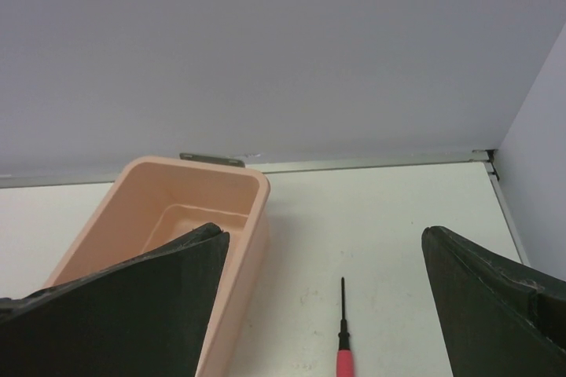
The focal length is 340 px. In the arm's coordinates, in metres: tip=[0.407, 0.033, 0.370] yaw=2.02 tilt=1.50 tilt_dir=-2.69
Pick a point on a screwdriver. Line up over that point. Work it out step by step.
Screwdriver: pixel (345, 357)
Spot straight below the gripper: (341, 364)
Gap right in the image: about 0.005 m
Gap up in the image: about 0.008 m
Image right, in the arm's axes = (cos(yaw), sin(yaw)) = (cos(2.02), sin(2.02)) = (-0.434, 0.901)
Image up, in the arm's axes = (-sin(yaw), cos(yaw)) = (-0.901, -0.434)
Move = gap right * image right + gap up * image up = 0.005 * (-0.434, 0.901) + 0.008 * (-0.901, -0.434) = (-0.009, 0.001) m
Target = tip + move = (0.407, 0.033) + (-0.009, 0.001) = (0.398, 0.034) m
Distance to move = sqrt((-0.009)^2 + 0.001^2) = 0.009 m
Lined up before moving (within 0.02 m)? 0.009 < 0.02, so yes
